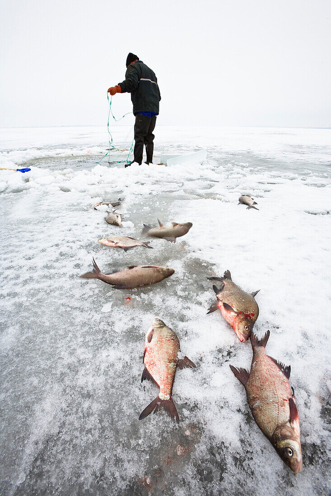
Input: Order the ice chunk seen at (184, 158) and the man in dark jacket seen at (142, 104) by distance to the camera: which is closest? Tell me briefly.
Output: The man in dark jacket.
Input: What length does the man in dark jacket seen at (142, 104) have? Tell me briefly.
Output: Around 5.3 feet long.
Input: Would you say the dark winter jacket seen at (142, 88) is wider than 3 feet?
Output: nope
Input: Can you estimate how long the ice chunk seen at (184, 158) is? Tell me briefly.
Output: Maybe 2.7 feet.
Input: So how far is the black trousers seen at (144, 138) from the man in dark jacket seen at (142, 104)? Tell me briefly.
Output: Close to 1.6 feet.
